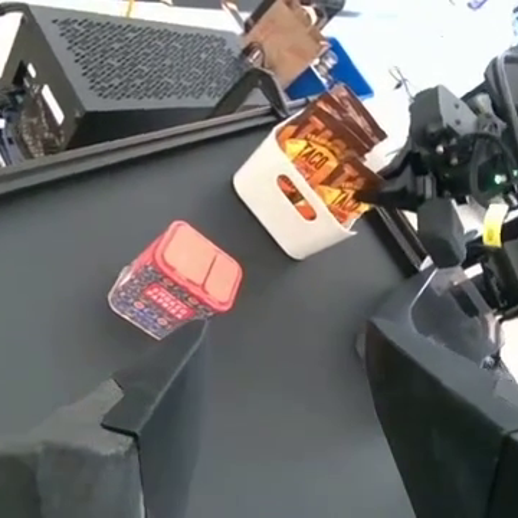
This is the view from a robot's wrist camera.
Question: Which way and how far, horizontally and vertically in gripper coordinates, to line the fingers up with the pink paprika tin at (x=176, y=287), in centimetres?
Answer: 5.5 cm left / 7.0 cm down.

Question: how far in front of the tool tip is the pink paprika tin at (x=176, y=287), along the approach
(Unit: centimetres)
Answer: 20.2 cm.

